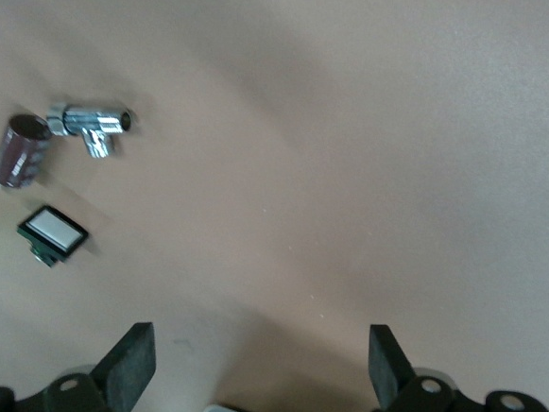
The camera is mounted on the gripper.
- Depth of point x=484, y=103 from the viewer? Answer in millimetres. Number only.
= 230
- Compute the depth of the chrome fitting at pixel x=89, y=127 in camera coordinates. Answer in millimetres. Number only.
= 275
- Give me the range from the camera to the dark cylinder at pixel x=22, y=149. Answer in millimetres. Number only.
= 292
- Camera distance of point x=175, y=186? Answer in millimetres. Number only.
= 313
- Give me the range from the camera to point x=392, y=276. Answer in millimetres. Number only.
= 315
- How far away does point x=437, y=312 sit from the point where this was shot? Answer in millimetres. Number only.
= 326
